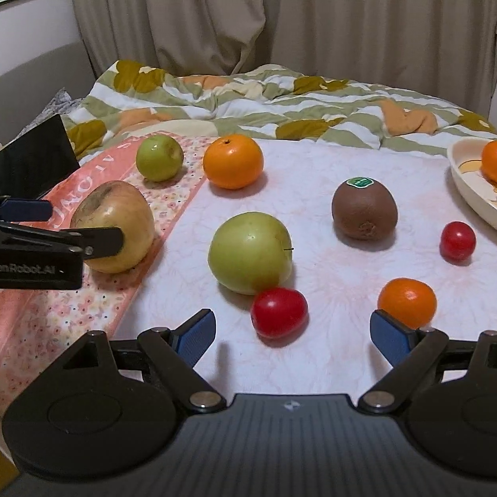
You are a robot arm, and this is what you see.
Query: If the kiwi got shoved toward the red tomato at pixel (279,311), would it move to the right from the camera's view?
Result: no
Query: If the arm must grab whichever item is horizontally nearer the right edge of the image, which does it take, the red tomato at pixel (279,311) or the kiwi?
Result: the kiwi
